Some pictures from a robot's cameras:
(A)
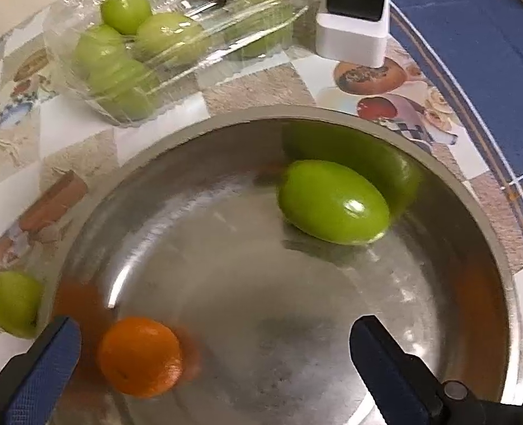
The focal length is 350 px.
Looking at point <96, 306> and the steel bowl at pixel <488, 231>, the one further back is point <96, 306>.
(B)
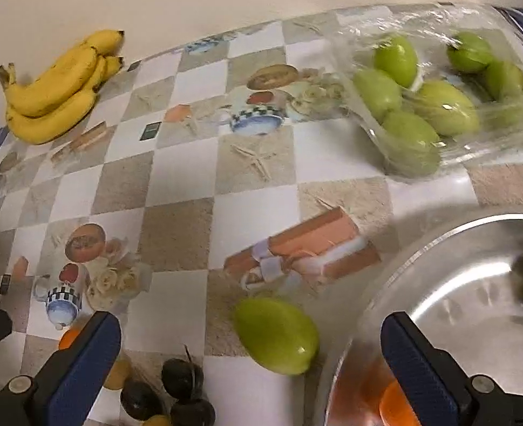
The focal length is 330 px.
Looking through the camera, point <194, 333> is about 0.21 metres away.
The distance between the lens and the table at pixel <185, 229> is 0.26 metres.
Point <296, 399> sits 0.18 metres from the camera.
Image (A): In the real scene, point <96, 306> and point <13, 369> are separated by 0.11 metres, point to point.
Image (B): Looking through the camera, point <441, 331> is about 0.17 metres away.
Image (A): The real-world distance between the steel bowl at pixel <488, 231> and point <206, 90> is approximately 0.19 metres.
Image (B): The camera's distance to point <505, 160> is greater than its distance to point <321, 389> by 0.06 metres.
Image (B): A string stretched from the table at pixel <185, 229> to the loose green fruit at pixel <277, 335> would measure 0.12 metres.
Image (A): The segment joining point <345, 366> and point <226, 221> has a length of 0.10 metres.
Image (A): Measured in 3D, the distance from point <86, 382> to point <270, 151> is 0.16 metres.
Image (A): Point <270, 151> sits 0.18 metres from the camera.
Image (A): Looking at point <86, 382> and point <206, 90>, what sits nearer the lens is point <86, 382>.
